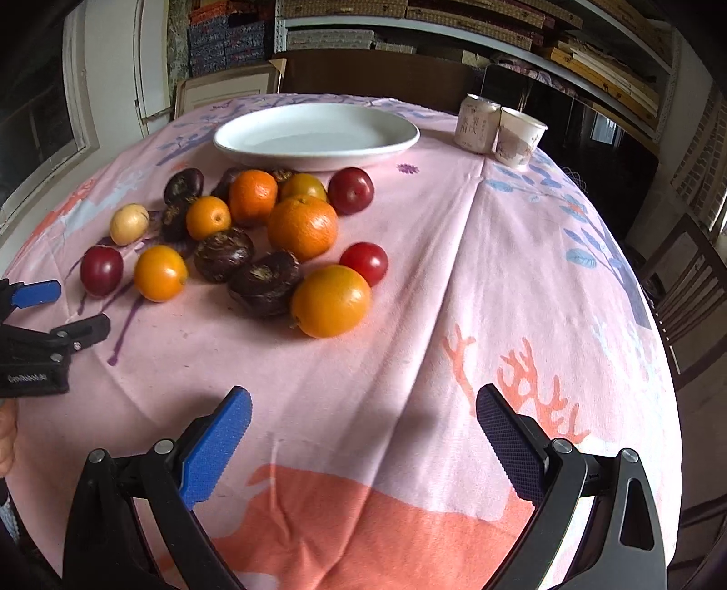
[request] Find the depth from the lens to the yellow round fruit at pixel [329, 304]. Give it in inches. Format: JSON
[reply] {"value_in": 5.1}
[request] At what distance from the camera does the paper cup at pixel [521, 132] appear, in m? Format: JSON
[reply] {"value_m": 0.287}
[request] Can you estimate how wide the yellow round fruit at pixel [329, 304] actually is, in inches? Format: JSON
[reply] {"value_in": 1.5}
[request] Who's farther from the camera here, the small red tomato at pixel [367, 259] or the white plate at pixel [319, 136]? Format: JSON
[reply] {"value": "white plate"}
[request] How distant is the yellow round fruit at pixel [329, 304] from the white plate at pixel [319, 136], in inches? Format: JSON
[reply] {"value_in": 12.1}
